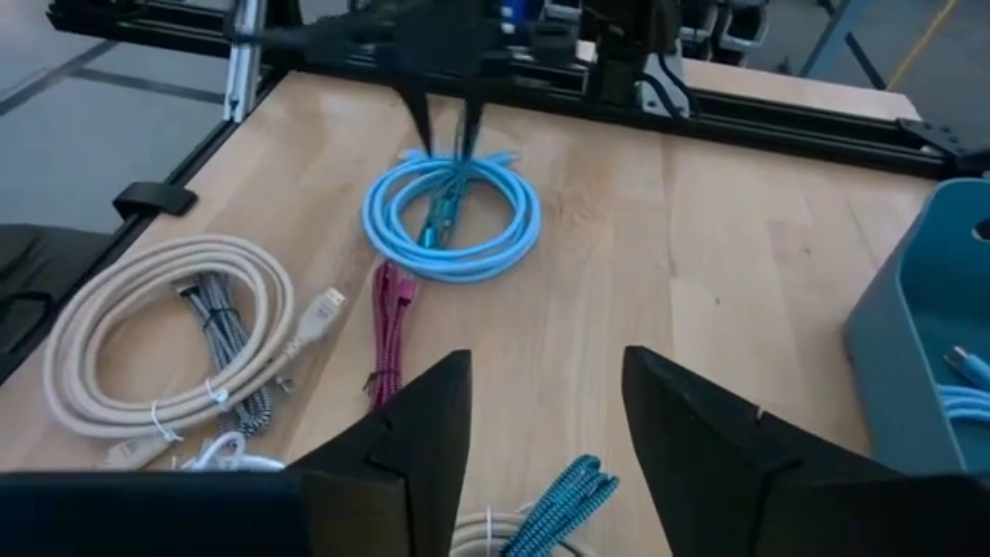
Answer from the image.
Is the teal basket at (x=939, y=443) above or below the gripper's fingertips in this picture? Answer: Below
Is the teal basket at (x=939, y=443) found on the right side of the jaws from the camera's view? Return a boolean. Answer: True
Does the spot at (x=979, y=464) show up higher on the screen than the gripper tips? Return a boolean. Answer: False
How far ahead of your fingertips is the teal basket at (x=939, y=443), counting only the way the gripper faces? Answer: 11.7 cm
